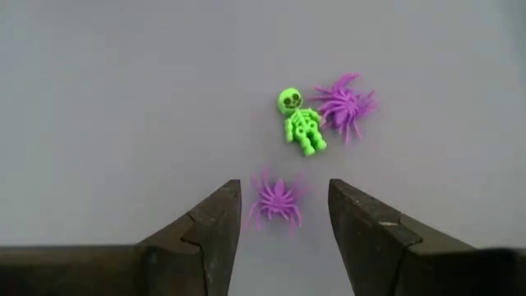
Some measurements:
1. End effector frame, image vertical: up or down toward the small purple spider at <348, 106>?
up
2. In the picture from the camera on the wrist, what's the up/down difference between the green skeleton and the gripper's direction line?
2.1cm up
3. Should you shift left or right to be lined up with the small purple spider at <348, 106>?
right
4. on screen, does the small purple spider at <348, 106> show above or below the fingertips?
above
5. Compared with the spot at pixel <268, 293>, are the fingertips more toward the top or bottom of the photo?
top
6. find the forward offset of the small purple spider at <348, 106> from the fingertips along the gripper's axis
3.8cm
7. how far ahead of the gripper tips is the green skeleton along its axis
3.2cm
